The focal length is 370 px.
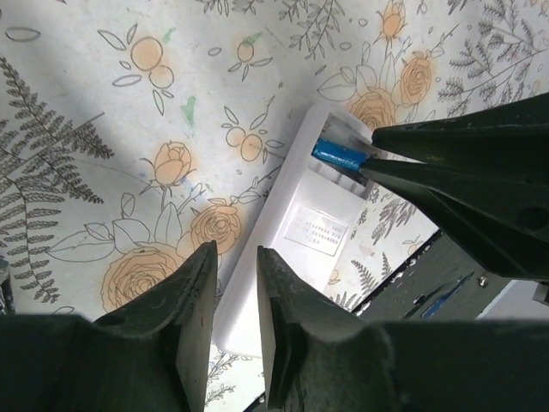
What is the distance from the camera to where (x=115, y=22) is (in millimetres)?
128

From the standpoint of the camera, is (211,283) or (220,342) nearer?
(211,283)

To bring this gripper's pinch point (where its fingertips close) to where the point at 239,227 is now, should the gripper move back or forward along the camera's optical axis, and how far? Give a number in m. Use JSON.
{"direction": "forward", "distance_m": 0.035}

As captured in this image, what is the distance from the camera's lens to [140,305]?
8.2 centimetres

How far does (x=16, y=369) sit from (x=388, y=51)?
8.55 inches

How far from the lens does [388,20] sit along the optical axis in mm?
199

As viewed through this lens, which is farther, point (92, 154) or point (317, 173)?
point (317, 173)

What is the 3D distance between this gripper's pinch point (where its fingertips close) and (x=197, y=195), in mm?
36

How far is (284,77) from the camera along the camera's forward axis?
0.173 metres

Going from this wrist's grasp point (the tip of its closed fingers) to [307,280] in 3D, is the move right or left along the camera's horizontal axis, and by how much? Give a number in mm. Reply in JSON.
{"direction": "right", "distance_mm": 32}

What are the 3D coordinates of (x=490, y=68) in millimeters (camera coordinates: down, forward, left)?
(-92, 259, -144)

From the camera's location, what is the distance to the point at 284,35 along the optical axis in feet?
0.549

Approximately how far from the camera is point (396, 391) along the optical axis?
31 mm

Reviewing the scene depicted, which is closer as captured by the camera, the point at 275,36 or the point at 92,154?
the point at 92,154

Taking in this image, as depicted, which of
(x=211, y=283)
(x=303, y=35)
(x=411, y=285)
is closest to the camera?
(x=211, y=283)

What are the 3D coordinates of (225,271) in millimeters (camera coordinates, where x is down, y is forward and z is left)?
(33, 186, 25)

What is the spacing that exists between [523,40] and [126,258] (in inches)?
11.73

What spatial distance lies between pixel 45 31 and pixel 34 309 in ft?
0.343

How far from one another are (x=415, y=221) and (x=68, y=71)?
0.226 m

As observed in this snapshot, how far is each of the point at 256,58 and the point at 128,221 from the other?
90mm

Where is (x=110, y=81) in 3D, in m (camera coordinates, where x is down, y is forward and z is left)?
(-0.046, 0.132, 0.061)

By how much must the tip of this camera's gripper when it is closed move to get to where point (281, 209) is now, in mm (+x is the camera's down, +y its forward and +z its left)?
(-19, 27, -18)

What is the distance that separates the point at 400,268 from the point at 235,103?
0.175 meters

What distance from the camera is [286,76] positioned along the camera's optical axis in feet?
0.571

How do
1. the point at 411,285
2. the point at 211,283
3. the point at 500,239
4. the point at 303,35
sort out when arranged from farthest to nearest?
the point at 411,285 > the point at 303,35 > the point at 500,239 > the point at 211,283

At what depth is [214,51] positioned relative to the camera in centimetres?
15.2

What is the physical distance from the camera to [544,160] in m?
0.143
